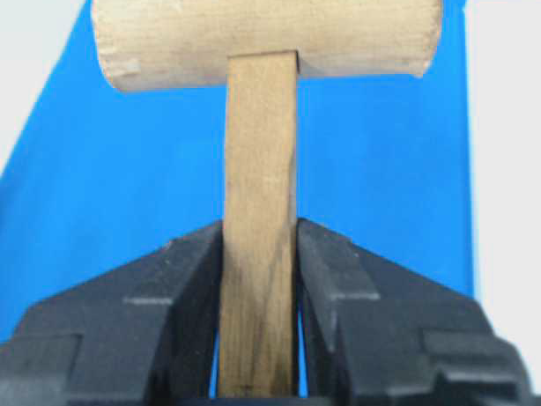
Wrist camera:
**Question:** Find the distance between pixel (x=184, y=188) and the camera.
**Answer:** roughly 34.9 cm

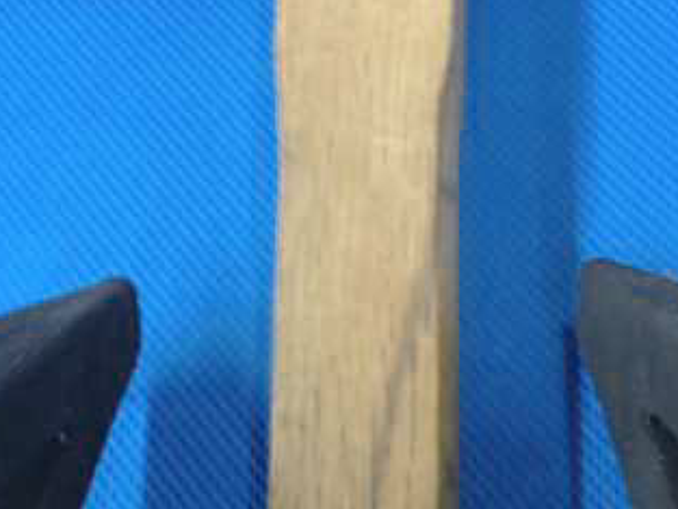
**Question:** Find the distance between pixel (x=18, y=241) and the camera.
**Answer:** roughly 17.0 cm

